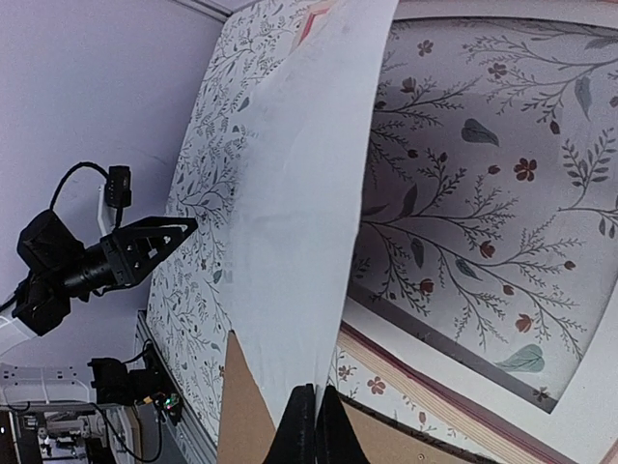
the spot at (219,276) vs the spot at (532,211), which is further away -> spot at (219,276)
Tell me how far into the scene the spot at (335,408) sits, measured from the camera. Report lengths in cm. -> 7.7
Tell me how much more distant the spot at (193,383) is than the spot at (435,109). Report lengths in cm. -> 24.2
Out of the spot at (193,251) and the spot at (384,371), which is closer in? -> spot at (384,371)
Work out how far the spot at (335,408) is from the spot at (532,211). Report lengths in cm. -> 18.0
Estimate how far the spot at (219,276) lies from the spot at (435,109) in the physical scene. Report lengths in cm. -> 34.6
